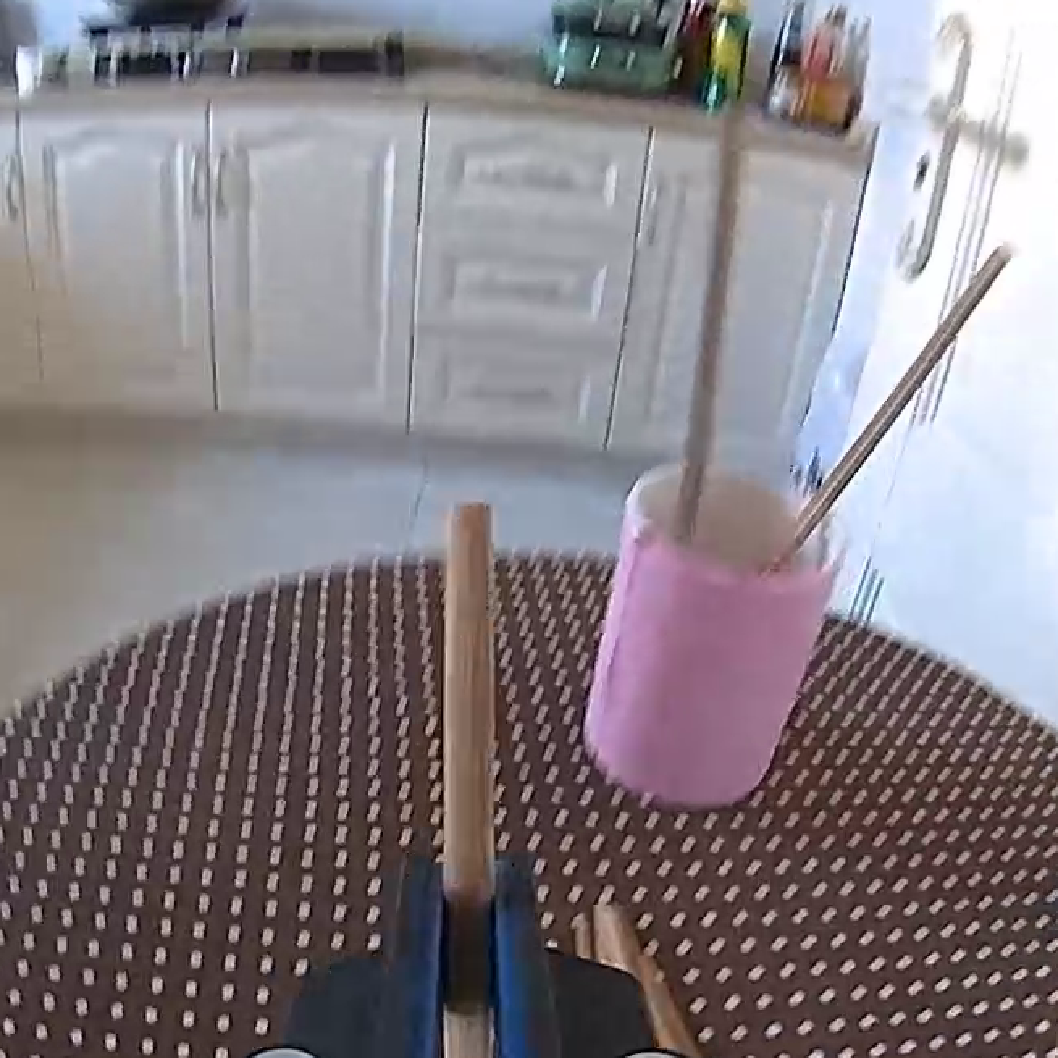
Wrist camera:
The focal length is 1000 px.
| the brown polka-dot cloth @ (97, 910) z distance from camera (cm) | 31.2 |
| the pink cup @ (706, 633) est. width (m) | 0.075 |
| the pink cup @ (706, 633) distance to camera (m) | 0.329 |
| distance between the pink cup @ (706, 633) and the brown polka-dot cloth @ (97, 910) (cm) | 22.5 |
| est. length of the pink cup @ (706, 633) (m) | 0.125 |
